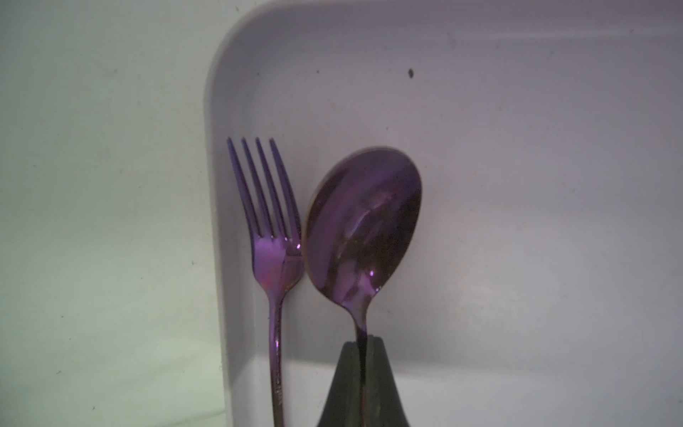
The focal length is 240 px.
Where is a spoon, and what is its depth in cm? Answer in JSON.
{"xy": [364, 209], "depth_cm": 8.4}
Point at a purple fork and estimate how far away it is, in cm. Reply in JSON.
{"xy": [276, 245], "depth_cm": 9.2}
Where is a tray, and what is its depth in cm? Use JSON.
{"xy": [525, 315], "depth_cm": 9.4}
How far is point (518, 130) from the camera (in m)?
0.084
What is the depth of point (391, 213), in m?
0.085
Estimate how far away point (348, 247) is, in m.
0.084
